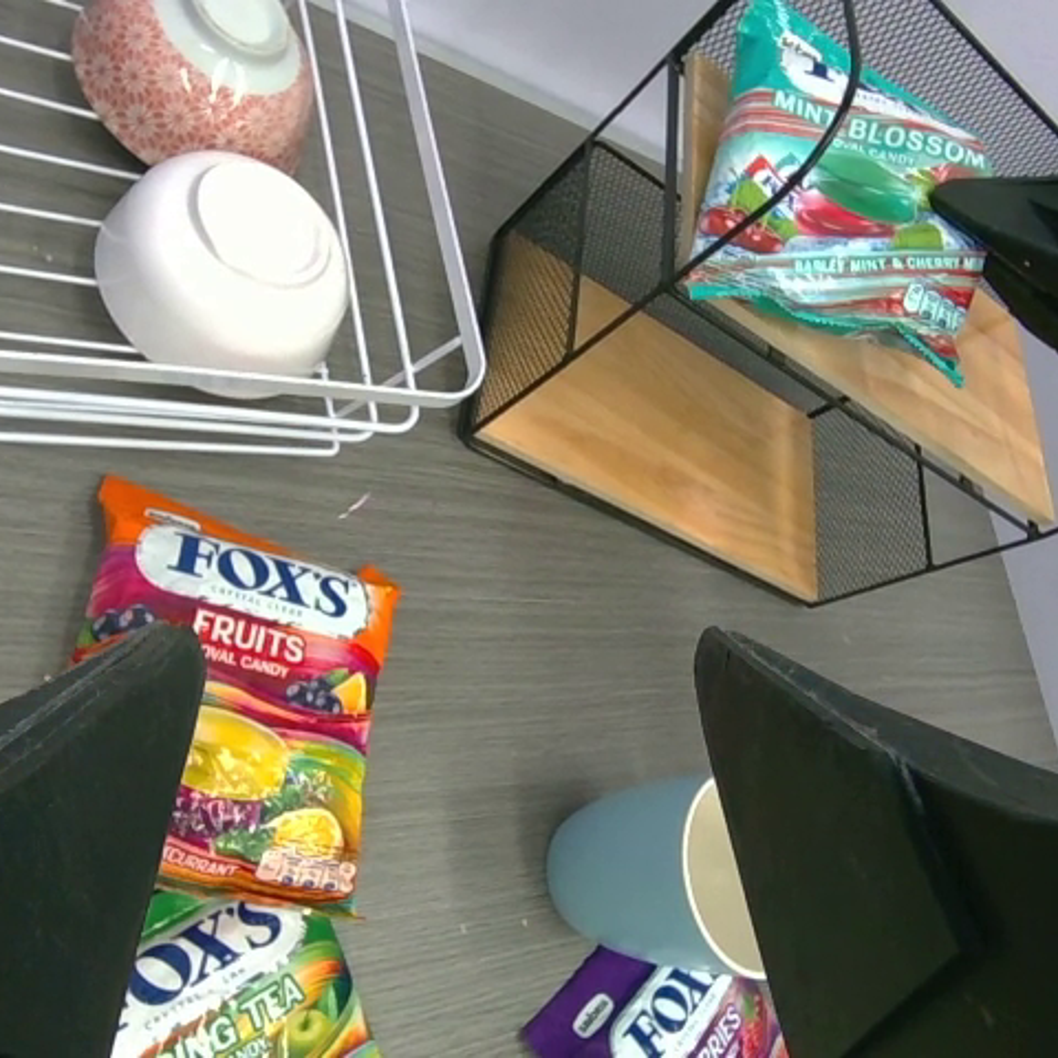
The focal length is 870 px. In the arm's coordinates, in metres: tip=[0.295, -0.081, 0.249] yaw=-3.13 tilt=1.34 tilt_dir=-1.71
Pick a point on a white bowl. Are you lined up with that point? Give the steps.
White bowl: at (221, 263)
Going straight down, the gripper lands at: (126, 790)
Gap right in the picture ≈ -0.011 m (as if seen from straight overhead; perspective puts the point's pixel right of the landing spot)
Gap up in the picture ≈ 0.190 m
Picture right, in the arm's axes = (cos(yaw), sin(yaw)) = (cos(-3.13), sin(-3.13)) = (-1.000, -0.012)
Picture up, in the arm's axes = (-sin(yaw), cos(yaw)) = (0.012, -1.000)
Move = gap right · picture right + gap up · picture up = -0.011 · (-1.000, -0.012) + 0.190 · (0.012, -1.000) = (0.013, -0.190) m
Goal = tip + move = (0.295, -0.081) + (0.013, -0.190) = (0.308, -0.271) m
Length of the move = √(0.013² + (-0.190)²) = 0.190 m
Lined up (within 0.02 m)? 0.190 ≥ 0.02, so no
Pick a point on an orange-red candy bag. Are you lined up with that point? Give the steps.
Orange-red candy bag: at (294, 633)
Going straight down, the gripper lands at: (126, 790)
Gap right in the picture ≈ 0.048 m
Gap up in the picture ≈ 0.060 m
Picture right, in the arm's axes = (cos(yaw), sin(yaw)) = (cos(-3.13), sin(-3.13)) = (-1.000, -0.012)
Picture up, in the arm's axes = (-sin(yaw), cos(yaw)) = (0.012, -1.000)
Move = gap right · picture right + gap up · picture up = 0.048 · (-1.000, -0.012) + 0.060 · (0.012, -1.000) = (-0.047, -0.061) m
Goal = tip + move = (0.295, -0.081) + (-0.047, -0.061) = (0.248, -0.142) m
Length of the move = √((-0.047)² + (-0.061)²) = 0.077 m
Lined up (within 0.02 m)? 0.077 ≥ 0.02, so no
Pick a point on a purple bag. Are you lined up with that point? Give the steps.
Purple bag: at (622, 1008)
Going straight down, the gripper lands at: (126, 790)
Gap right in the picture ≈ 0.230 m
Gap up in the picture ≈ -0.085 m
Picture right, in the arm's axes = (cos(yaw), sin(yaw)) = (cos(-3.13), sin(-3.13)) = (-1.000, -0.012)
Picture up, in the arm's axes = (-sin(yaw), cos(yaw)) = (0.012, -1.000)
Move = gap right · picture right + gap up · picture up = 0.230 · (-1.000, -0.012) + (-0.085) · (0.012, -1.000) = (-0.231, 0.082) m
Goal = tip + move = (0.295, -0.081) + (-0.231, 0.082) = (0.064, 0.001) m
Length of the move = √((-0.231)² + 0.082²) = 0.245 m
Lined up (within 0.02 m)? 0.245 ≥ 0.02, so no
